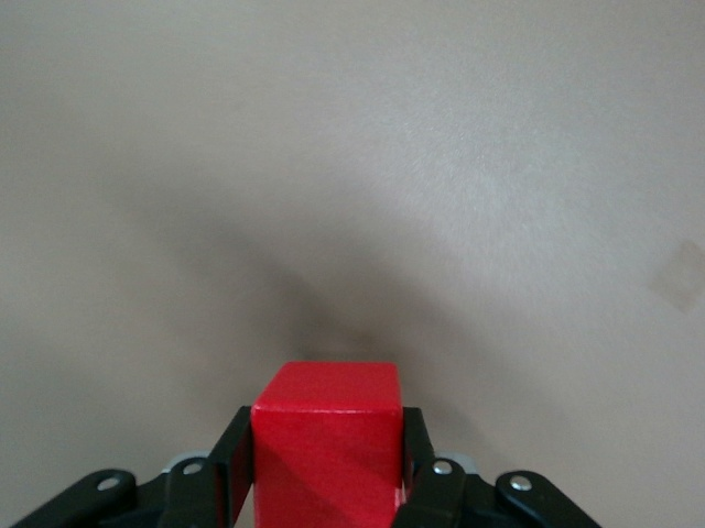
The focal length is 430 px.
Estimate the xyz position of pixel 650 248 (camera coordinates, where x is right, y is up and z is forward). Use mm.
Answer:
(140, 10, 201)

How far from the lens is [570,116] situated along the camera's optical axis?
0.20 m

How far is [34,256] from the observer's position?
0.780 ft

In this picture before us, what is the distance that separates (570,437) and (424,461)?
0.449 feet

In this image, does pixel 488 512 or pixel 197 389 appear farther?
pixel 197 389

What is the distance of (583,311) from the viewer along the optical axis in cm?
20.9

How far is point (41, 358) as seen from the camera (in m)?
0.25

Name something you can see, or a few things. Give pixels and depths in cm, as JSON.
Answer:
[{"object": "red block", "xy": [327, 422], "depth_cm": 13.4}]

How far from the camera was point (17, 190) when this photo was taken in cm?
23.4

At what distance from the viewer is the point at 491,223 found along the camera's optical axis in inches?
8.20

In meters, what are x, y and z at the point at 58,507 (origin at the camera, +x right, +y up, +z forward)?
(-0.068, -0.055, 0.097)

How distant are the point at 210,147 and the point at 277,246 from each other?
0.200 ft

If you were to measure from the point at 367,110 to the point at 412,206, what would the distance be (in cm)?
5.2

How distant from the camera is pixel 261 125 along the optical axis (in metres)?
0.21

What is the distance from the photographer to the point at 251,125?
0.21 meters

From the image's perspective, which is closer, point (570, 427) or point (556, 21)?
point (556, 21)

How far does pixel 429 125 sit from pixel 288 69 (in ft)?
0.24
